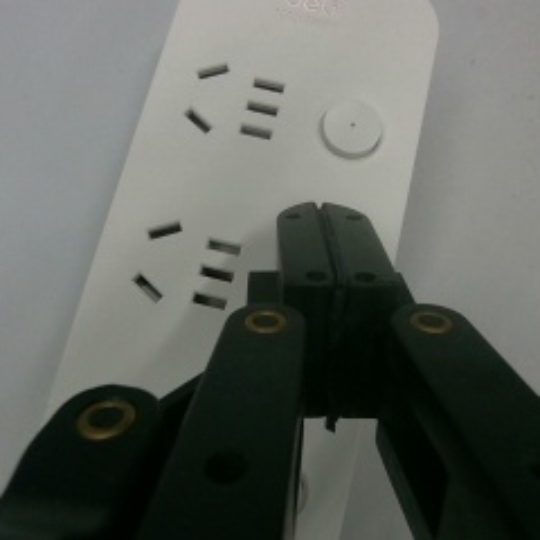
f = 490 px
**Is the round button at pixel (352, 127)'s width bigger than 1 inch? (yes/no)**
no

